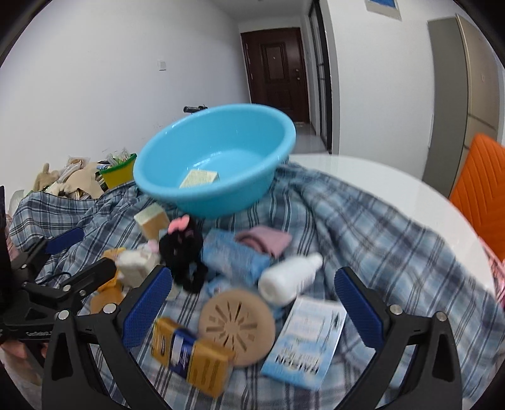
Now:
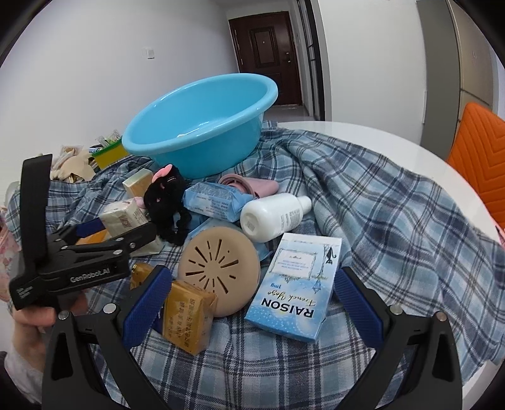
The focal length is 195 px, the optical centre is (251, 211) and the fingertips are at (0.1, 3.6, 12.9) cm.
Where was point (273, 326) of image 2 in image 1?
[284, 378]
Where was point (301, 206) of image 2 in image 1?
[314, 269]
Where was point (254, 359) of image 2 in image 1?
[266, 400]
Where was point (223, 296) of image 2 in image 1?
[242, 354]
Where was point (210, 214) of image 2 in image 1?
[229, 274]
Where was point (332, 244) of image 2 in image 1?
[339, 309]
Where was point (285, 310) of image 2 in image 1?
[294, 368]
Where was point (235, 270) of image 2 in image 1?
[253, 331]
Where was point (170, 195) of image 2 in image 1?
[187, 249]
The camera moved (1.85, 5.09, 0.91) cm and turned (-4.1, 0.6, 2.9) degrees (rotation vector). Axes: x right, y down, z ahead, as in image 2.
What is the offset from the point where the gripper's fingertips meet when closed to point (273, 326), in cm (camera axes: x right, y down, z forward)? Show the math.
In image 1: (284, 378)
Lens distortion: too large to triangulate
Estimated depth ≈ 11.7 cm
Right of the camera ≈ 1.6 cm
Down from the camera ≈ 7.9 cm
From the fingertips = (right, down, depth) - fingertips = (1.6, 7.9, 11.7) - (0.1, 3.6, 12.9) = (1.5, 4.3, -1.2) cm
Between the fingers? no
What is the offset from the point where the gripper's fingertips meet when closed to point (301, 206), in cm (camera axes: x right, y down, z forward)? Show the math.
In image 1: (314, 269)
Lens distortion: too large to triangulate
Estimated depth ≈ 18.6 cm
Right of the camera = (x - centre x) * depth / focal length = (301 - 251) * 18.6 / 195 = 4.8 cm
Down from the camera = (y - centre y) * depth / focal length = (206 - 211) * 18.6 / 195 = -0.5 cm
From the fingertips = (right, down, depth) - fingertips = (4.8, -0.5, 18.6) - (0.1, 3.6, 12.9) = (4.7, -4.1, 5.7) cm
Between the fingers? no
